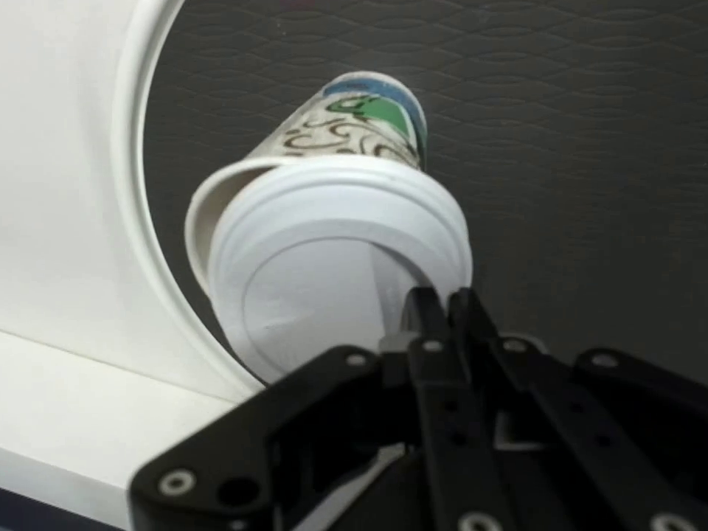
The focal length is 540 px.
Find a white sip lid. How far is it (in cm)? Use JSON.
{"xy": [340, 233], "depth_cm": 15.3}
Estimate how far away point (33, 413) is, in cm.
47.3
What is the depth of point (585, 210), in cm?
27.1
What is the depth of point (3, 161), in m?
0.377
